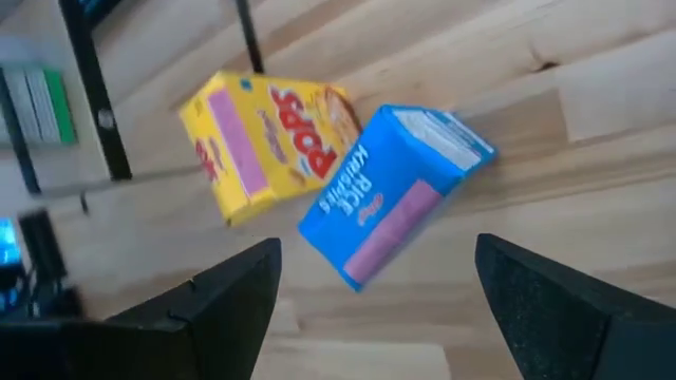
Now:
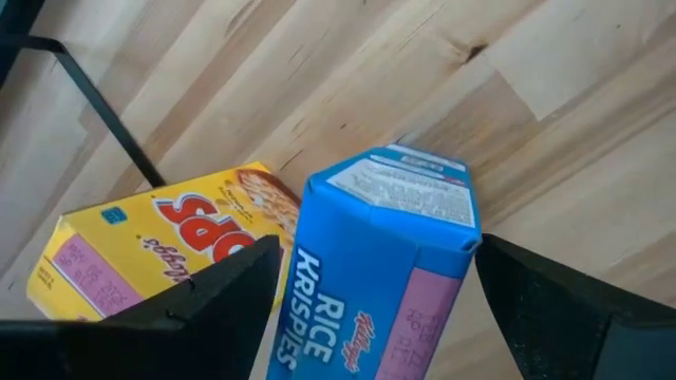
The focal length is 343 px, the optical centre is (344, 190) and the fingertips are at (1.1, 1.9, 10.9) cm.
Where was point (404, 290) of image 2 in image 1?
[407, 190]
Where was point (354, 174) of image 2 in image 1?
[409, 116]
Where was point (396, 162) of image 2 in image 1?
[442, 123]
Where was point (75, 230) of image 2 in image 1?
[224, 84]
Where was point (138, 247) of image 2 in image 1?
[254, 111]
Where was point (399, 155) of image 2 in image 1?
[447, 121]
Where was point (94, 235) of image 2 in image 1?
[233, 92]
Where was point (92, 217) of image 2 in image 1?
[234, 80]
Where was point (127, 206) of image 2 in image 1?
[254, 82]
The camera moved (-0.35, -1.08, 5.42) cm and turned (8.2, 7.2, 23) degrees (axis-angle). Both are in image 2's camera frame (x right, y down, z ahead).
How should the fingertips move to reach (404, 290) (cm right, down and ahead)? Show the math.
Same point in image 1: (407, 190)
Lens distortion: small
Corrected for the turn = (407, 190) rotated by (-8.2, -7.2, -23) degrees = (369, 222)
Parallax in y = 222 - 290 = -68 px
Pixels from centre = 222 - 190 = 32 px
Depth = (focal length × move down - pixels from centre × move ahead) / parallax = (343 × (-1.08) - 32 × 5.42) / (-68) = (-370.44 - 173.44) / (-68) = -543.88 / (-68) = 8.0 cm
Right of the camera = (x - centre x) × depth / focal length = (404 - 344) × 8.0 / 343 = 1.4 cm
Down from the camera = (y - centre y) × depth / focal length = (290 - 190) × 8.0 / 343 = 2.3 cm
Offset = (right, down, depth) - fingertips = (1.4, 2.3, 8.0) - (1.1, 1.9, 10.9) = (0.3, 0.4, -2.9) cm
Would closing now pinch that exact spot? maybe
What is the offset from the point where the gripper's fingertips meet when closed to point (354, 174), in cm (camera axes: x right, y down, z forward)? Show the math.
Same point in image 1: (409, 116)
Lens distortion: small
Corrected for the turn = (409, 116) rotated by (-8.2, -7.2, -23) degrees = (342, 155)
Parallax in y = 155 - 174 = -19 px
Pixels from centre = 155 - 190 = -35 px
Depth = (focal length × move down - pixels from centre × move ahead) / parallax = (343 × (-1.08) - (-35) × 5.42) / (-19) = (-370.44 - (-189.7)) / (-19) = -180.74 / (-19) = 9.5 cm
Right of the camera = (x - centre x) × depth / focal length = (354 - 344) × 9.5 / 343 = 0.3 cm
Down from the camera = (y - centre y) × depth / focal length = (174 - 190) × 9.5 / 343 = -0.4 cm
Offset = (right, down, depth) - fingertips = (0.3, -0.4, 9.5) - (1.1, 1.9, 10.9) = (-0.8, -2.3, -1.4) cm
Would closing now pinch that exact spot? no
